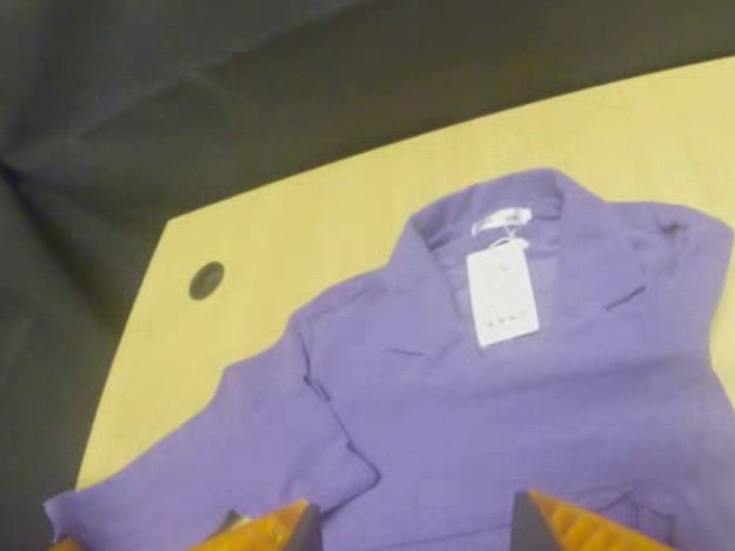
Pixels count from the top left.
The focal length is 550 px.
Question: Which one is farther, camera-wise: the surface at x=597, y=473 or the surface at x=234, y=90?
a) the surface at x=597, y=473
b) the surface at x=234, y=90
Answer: b

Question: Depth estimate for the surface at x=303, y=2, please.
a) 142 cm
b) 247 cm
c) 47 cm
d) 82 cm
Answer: c

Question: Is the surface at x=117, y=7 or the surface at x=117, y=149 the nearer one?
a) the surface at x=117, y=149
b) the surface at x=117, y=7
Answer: b

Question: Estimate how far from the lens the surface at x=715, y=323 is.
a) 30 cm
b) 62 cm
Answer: a

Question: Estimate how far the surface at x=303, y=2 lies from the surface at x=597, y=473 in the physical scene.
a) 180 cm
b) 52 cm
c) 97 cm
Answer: b

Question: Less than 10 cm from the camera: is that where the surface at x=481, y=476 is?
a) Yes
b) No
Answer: b

